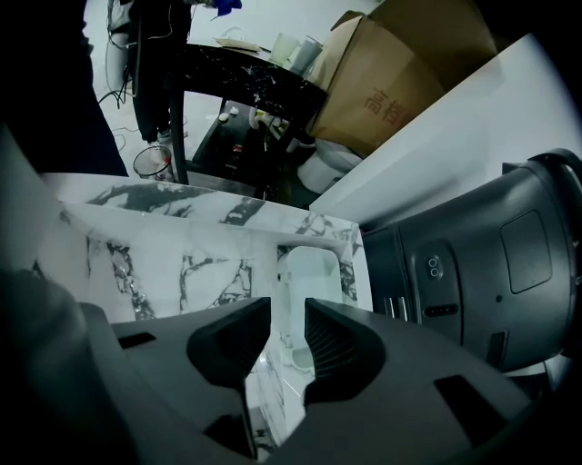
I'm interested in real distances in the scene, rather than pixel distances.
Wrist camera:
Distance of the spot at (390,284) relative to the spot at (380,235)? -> About 6.8 inches.
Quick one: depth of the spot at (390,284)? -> About 13.8 inches.
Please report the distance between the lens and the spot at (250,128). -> About 31.4 inches.
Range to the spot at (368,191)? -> About 18.5 inches.
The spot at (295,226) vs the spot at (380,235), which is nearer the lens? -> The spot at (295,226).
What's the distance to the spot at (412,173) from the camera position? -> About 14.3 inches.
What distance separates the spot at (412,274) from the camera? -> About 11.8 inches.
